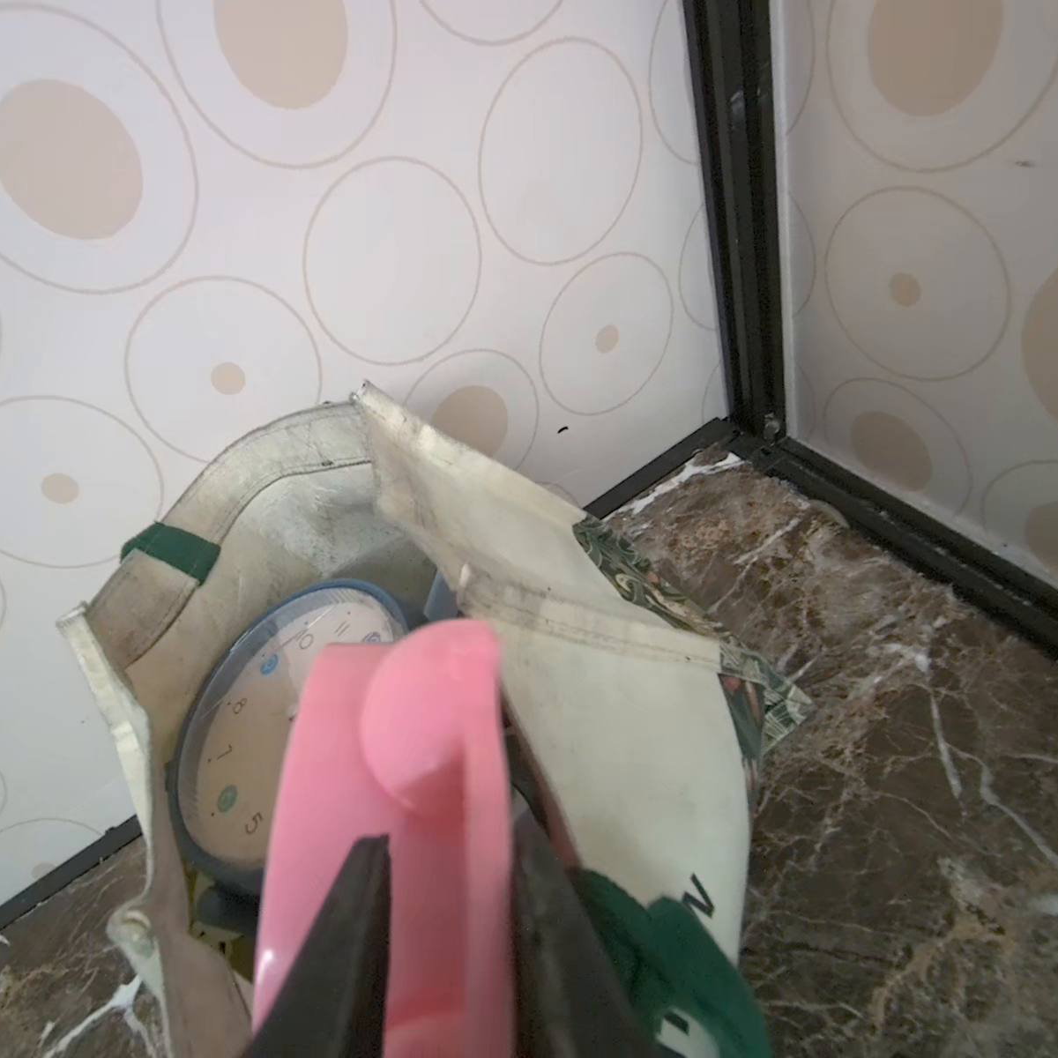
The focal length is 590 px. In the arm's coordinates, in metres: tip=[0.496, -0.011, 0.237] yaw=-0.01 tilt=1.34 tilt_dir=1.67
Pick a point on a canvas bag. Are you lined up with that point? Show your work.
Canvas bag: at (613, 696)
Going straight down, the gripper lands at: (465, 875)
Gap right in the picture ~ 0.019 m
Gap up in the picture ~ 0.075 m
Picture right, in the arm's axes = (cos(yaw), sin(yaw)) = (cos(-0.01), sin(-0.01)) = (1.000, -0.010)
Picture up, in the arm's axes = (-sin(yaw), cos(yaw)) = (0.010, 1.000)
Move = gap right * picture right + gap up * picture up = 0.019 * (1.000, -0.010) + 0.075 * (0.010, 1.000) = (0.020, 0.075) m
New position = tip + move = (0.496, -0.011) + (0.020, 0.075) = (0.516, 0.064) m
Distance to move = sqrt(0.020**2 + 0.075**2) = 0.078 m
Lined up (within 0.02 m)? 0.078 >= 0.02, so no
